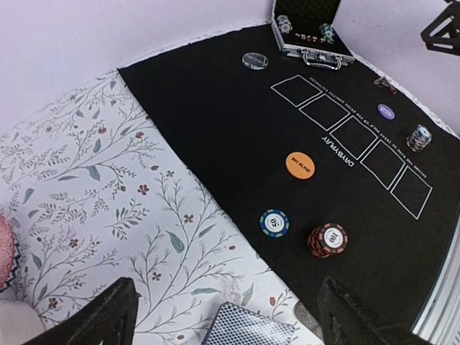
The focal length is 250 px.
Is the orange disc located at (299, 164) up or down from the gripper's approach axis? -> down
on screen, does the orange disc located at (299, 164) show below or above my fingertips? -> above
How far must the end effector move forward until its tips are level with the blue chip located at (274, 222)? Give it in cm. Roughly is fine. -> ~19 centimeters
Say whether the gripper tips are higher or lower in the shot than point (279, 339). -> higher
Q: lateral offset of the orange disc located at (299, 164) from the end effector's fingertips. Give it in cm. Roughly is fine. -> right: 11 centimeters
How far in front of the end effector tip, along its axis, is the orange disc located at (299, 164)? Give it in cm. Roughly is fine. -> ~28 centimeters
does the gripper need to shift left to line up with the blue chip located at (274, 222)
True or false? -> false
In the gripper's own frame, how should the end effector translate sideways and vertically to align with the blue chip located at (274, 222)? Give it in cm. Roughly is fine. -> right: 6 centimeters and down: 11 centimeters
